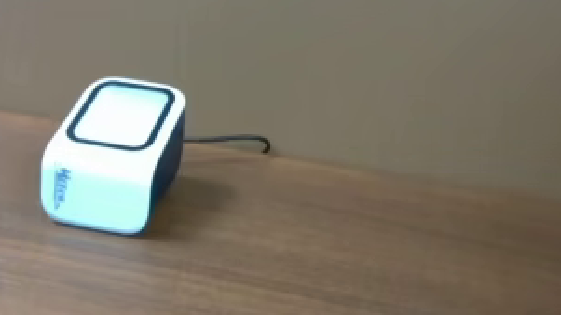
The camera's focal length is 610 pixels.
(1) What depth does the camera see the spot at 51,263 at? Use a full sentence.
Solution: The spot at 51,263 appears at a camera distance of 0.430 m.
(2) For this image, is the camera closer to the back wall at pixel 252,47 or not, when compared with the white box at pixel 114,153? Reply YES or NO.
Solution: NO.
(3) Please compare the spot at 49,163 and the spot at 535,82 and say which is nearer to the camera. Use a full sentence.
Solution: Between the spot at 49,163 and the spot at 535,82, the lens is nearest to the spot at 49,163.
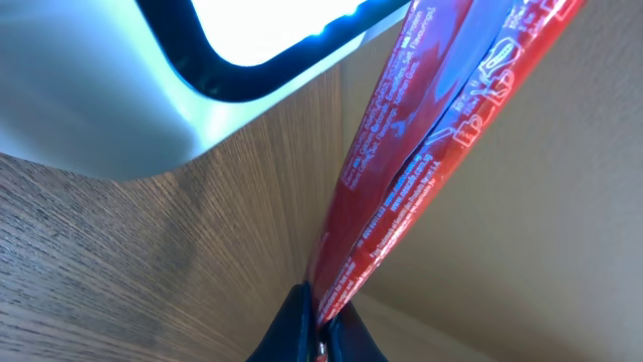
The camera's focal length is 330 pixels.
(4) What depth does the camera see the white scanner at pixel 120,101 at? Use a full sentence.
Solution: The white scanner at pixel 120,101 appears at a camera distance of 0.049 m.
(5) For this image, is the camera closer to the red packet at pixel 422,151 or not, when compared with the spot at 117,213? Reply YES or NO.
Solution: YES.
(6) Please compare the spot at 545,162 and the spot at 433,302 and say which is nearer to the camera. Use a full sentence.
Solution: Between the spot at 545,162 and the spot at 433,302, the lens is nearest to the spot at 545,162.
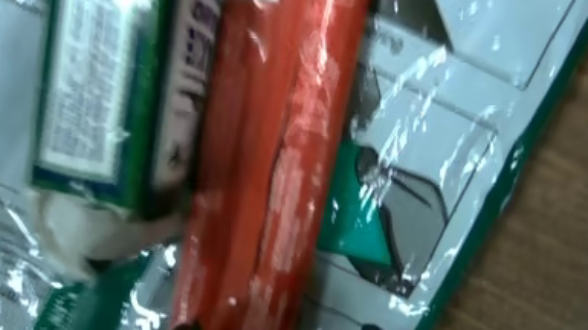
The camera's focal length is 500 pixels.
(7) What depth does the camera see the spot at 541,207 at? Use a full sentence.
Solution: The spot at 541,207 appears at a camera distance of 0.107 m.
(8) For this image, is the camera closer to the bar at pixel 109,29 or not, when compared with the spot at 319,284? Reply YES or NO.
Solution: YES.
